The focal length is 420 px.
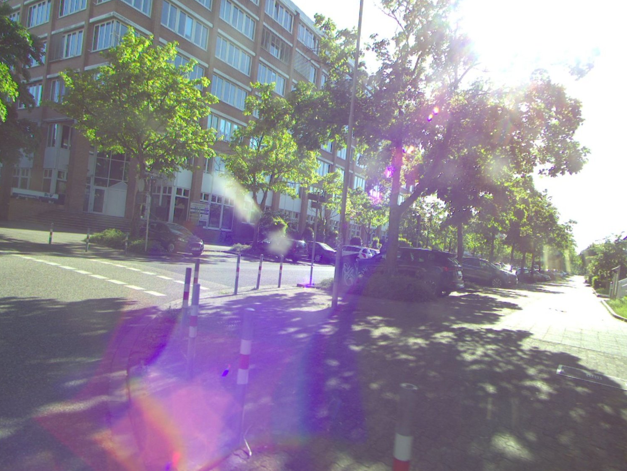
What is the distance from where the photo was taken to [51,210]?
98.0ft

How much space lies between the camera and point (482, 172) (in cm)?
1440

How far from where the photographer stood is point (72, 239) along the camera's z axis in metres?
20.1

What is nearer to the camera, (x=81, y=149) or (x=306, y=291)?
(x=306, y=291)

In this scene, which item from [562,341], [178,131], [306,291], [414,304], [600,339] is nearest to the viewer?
[562,341]

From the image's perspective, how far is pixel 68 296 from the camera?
7.35 meters

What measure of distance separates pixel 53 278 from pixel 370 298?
738cm

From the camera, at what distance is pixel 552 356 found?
6.11 meters

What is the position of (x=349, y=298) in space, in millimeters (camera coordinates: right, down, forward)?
(975, 1593, 10938)

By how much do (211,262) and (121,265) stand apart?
6.56 m

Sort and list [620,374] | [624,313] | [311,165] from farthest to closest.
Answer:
[311,165]
[624,313]
[620,374]

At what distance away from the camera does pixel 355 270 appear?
893 cm

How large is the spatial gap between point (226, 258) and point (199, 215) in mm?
14946

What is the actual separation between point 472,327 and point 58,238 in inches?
753

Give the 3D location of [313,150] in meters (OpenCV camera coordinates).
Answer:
(0.00, -1.92, 9.82)

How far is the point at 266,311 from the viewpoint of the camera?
7.75 meters

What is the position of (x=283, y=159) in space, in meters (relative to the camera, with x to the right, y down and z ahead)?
(-1.78, -4.43, 25.48)

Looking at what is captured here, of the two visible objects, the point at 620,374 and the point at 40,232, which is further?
the point at 40,232

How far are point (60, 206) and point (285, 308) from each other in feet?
104

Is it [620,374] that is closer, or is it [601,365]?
[620,374]

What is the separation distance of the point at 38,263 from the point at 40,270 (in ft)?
4.38

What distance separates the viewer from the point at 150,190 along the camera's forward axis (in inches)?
707

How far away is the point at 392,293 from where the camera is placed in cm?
1126
